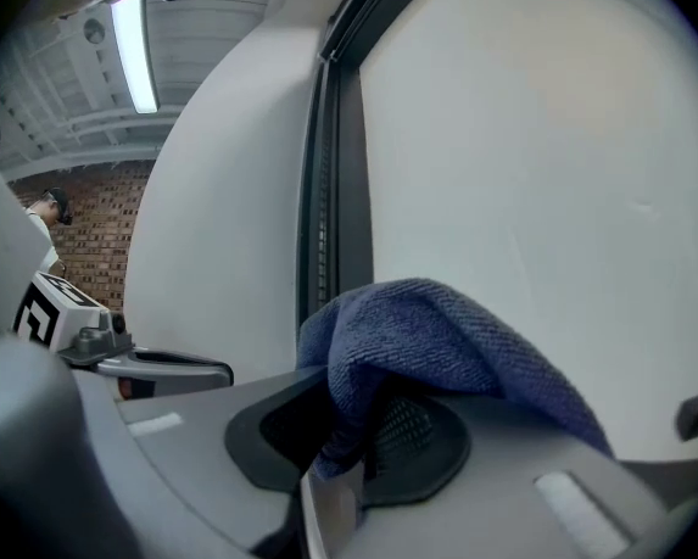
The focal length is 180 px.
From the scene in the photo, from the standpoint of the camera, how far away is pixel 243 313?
26.0 cm

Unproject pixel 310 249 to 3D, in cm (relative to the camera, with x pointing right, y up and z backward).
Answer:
(-5.5, 4.3, -25.6)

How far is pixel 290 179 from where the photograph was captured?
1.044 ft

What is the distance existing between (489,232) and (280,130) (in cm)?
42.5

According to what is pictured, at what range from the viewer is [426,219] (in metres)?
0.18

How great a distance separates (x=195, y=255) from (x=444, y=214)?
0.34 m

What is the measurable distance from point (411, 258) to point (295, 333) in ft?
0.70

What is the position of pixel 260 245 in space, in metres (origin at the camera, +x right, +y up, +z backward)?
(-0.146, 0.056, -0.283)

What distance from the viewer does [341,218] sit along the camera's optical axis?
0.26 meters

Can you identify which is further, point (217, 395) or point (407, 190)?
point (407, 190)

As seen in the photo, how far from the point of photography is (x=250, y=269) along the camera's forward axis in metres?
0.27

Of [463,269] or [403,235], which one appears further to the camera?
[403,235]

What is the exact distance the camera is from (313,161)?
28.5 cm

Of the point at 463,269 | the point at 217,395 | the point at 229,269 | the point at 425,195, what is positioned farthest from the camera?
the point at 229,269

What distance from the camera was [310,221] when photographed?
26.8 cm

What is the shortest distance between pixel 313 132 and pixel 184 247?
31.4 cm

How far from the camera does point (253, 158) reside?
288 millimetres

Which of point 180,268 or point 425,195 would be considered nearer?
point 425,195

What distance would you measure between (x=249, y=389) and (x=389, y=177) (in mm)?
279

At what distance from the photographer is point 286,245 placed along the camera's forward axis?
11.96 inches

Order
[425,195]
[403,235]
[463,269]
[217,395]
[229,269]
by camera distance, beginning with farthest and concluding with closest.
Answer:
1. [229,269]
2. [403,235]
3. [425,195]
4. [463,269]
5. [217,395]

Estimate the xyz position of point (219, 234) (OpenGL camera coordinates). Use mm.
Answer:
(-205, 71, -254)

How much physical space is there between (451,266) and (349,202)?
17.7 centimetres
